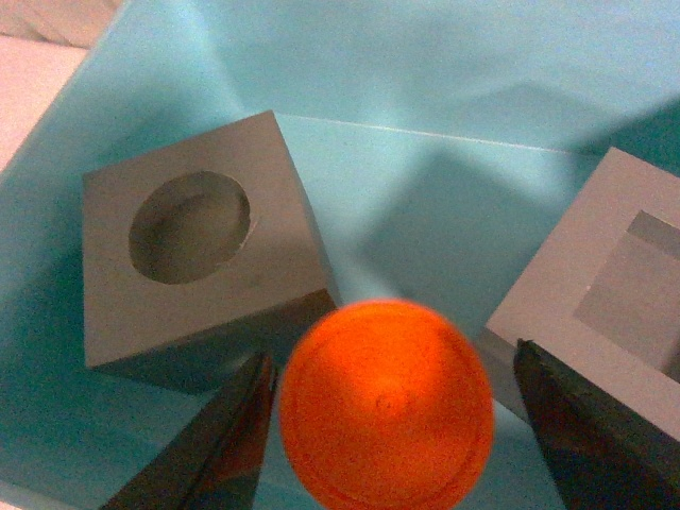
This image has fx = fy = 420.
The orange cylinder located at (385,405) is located 1.2 centimetres from the end effector's fingertips.
